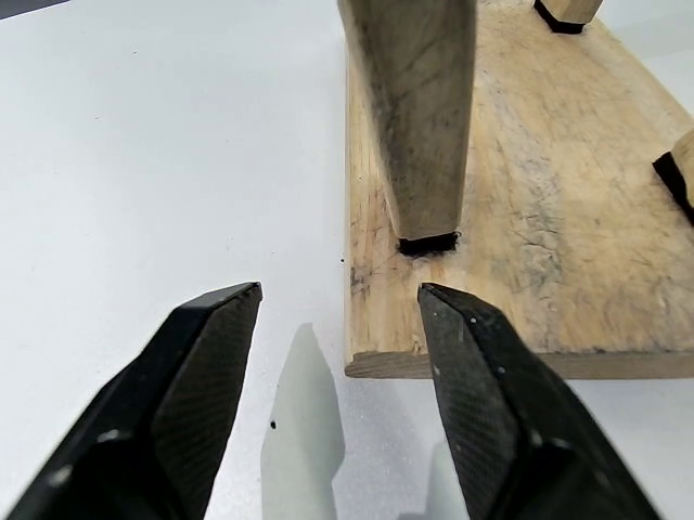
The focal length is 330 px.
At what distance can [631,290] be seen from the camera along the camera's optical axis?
4.20 inches

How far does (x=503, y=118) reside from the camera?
15.9cm

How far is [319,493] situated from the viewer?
10.1 centimetres

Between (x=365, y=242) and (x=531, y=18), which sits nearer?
(x=365, y=242)

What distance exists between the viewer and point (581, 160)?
0.461 ft

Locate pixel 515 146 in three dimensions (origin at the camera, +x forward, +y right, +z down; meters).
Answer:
(0.148, 0.075, -0.059)

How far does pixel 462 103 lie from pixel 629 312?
0.286ft

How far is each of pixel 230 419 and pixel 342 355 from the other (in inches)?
2.03

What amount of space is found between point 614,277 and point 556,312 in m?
0.03

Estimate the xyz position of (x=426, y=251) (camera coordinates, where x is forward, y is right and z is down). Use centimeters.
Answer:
(11.6, 2.8, -0.9)

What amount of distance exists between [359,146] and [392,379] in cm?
10.5

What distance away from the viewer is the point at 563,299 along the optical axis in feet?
0.34

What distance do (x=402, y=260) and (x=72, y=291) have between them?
0.14 meters

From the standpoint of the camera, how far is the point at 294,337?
0.415 ft

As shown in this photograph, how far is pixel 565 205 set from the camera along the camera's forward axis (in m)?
0.12

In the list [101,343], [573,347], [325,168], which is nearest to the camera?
[573,347]

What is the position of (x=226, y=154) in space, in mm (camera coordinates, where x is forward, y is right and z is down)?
(174, -65, -65)

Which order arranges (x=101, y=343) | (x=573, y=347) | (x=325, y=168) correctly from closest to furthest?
(x=573, y=347)
(x=101, y=343)
(x=325, y=168)

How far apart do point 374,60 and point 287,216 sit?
0.316ft

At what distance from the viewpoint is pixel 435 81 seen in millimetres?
67

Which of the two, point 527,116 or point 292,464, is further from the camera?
point 527,116

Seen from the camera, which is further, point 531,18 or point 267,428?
point 531,18

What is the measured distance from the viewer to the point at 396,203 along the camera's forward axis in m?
0.10
